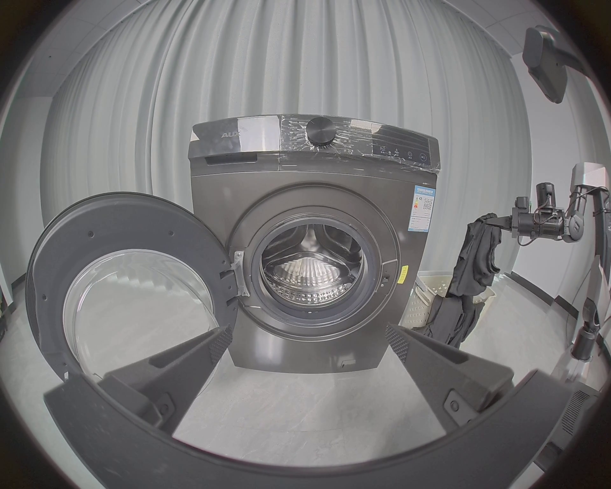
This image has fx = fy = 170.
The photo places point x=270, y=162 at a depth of 12.3 inches.
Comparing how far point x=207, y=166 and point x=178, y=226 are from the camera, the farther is point x=207, y=166.
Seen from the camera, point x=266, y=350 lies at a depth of 20.0 inches.
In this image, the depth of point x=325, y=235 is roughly 26.5 inches.
